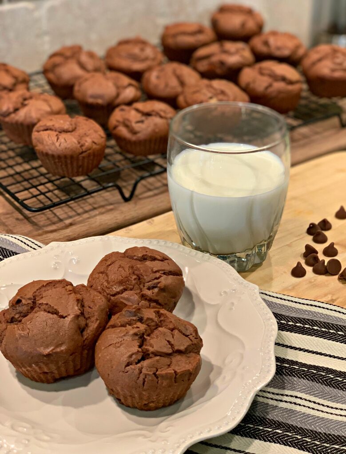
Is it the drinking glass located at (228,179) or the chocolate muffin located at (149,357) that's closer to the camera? The chocolate muffin
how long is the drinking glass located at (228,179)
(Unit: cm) 12.4 cm
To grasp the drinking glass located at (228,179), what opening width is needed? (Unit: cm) 8.7 cm
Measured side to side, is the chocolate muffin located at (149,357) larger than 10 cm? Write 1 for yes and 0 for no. 0
